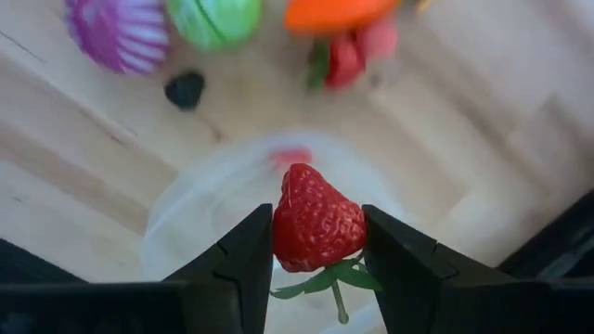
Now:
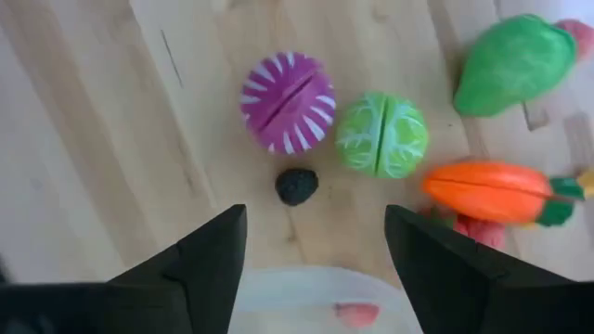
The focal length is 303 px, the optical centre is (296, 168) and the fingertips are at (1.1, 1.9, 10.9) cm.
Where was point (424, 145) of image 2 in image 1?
out of view
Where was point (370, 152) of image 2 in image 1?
[199, 22]
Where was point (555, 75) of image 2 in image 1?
out of view
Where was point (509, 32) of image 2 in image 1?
out of view
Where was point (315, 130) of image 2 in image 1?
[151, 34]
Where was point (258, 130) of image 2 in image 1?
[101, 59]
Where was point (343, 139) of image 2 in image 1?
[178, 27]
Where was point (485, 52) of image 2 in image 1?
out of view
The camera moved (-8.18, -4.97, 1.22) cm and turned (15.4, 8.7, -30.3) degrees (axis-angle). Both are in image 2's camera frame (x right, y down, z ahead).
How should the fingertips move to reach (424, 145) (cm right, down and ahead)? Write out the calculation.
Match in image 1: out of view, so can't triangulate
Depth ≈ 16.4 cm
Right of the camera = (x − centre x) × depth ÷ focal length = (424 − 296) × 16.4 ÷ 303 = 6.9 cm
Down from the camera = (y − centre y) × depth ÷ focal length = (145 − 168) × 16.4 ÷ 303 = -1.2 cm
Offset = (right, down, depth) − fingertips = (6.9, -1.2, 16.4) − (1.1, 1.9, 10.9) = (5.8, -3.1, 5.5) cm
Would the fingertips close on that exact spot? no
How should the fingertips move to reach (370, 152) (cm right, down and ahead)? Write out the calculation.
Match in image 1: (199, 22)
Lens distortion: small
Corrected for the turn = (199, 22) rotated by (-15.4, -8.7, 30.3) degrees = (224, 69)
Parallax in x = 224 − 370 = -146 px
Pixels from centre = 224 − 296 = -72 px
Depth = (focal length × move right − pixels from centre × move ahead) ÷ parallax = (303 × (-8.18) − (-72) × 1.22) ÷ (-146) = (-2478.54 − (-87.84)) ÷ (-146) = -2390.7 ÷ (-146) = 16.4 cm
Right of the camera = (x − centre x) × depth ÷ focal length = (370 − 296) × 16.4 ÷ 303 = 4.0 cm
Down from the camera = (y − centre y) × depth ÷ focal length = (152 − 168) × 16.4 ÷ 303 = -0.9 cm
Offset = (right, down, depth) − fingertips = (4.0, -0.9, 16.4) − (1.1, 1.9, 10.9) = (2.9, -2.8, 5.5) cm
Would the fingertips close on that exact spot? no
